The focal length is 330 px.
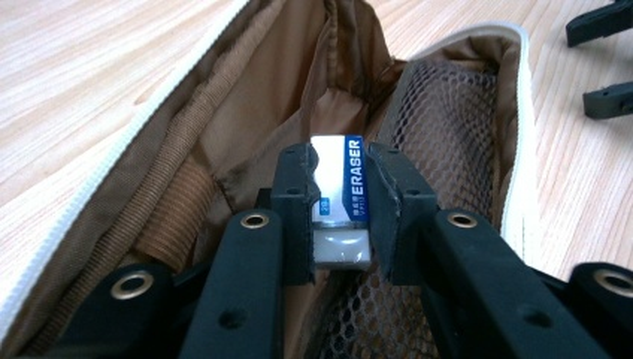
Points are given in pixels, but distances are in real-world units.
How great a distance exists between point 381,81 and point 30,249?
20.0 centimetres

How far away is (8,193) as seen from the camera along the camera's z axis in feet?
0.557

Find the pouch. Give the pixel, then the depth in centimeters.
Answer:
[187, 150], 8.3 centimeters

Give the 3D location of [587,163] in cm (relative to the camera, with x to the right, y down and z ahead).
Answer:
(17.9, -1.1, 21.2)

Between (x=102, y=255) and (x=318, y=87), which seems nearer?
(x=102, y=255)

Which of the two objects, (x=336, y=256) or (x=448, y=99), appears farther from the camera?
(x=448, y=99)

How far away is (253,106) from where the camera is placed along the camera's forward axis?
0.113 m

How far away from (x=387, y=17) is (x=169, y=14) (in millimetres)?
175

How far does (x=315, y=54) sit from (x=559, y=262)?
17.1 centimetres

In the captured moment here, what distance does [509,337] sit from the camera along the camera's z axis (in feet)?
0.153

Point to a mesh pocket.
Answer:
(456,127)

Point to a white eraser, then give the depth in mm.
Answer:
(339, 195), 107 mm

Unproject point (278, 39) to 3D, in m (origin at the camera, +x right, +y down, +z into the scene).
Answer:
(-0.014, -0.052, 0.119)

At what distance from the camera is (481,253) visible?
64 mm

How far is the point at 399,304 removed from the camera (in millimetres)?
95

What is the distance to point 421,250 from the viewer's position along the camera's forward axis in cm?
8.1

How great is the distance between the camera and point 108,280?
0.060 meters

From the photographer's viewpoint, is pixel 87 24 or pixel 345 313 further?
pixel 87 24

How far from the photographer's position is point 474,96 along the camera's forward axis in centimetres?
13.1

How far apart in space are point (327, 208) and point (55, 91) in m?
0.207
